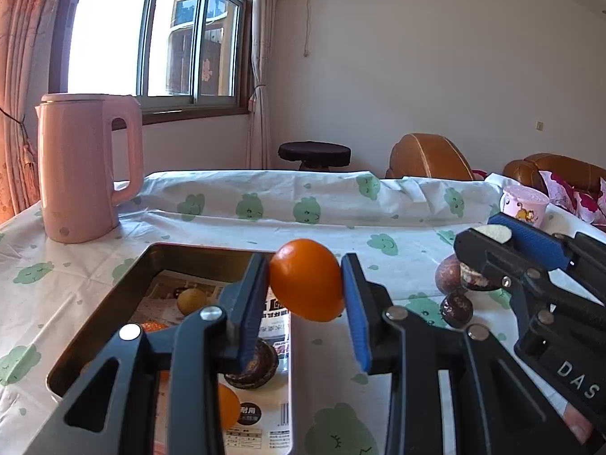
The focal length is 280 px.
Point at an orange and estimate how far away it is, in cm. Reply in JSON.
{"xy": [308, 280], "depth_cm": 11.0}
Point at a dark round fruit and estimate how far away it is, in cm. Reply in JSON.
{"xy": [258, 366], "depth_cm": 15.4}
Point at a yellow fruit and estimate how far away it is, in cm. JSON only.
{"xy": [191, 300], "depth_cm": 21.3}
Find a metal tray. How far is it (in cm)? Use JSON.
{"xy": [101, 312], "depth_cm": 15.2}
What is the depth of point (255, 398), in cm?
14.7
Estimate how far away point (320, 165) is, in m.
2.142
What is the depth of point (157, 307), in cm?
22.0
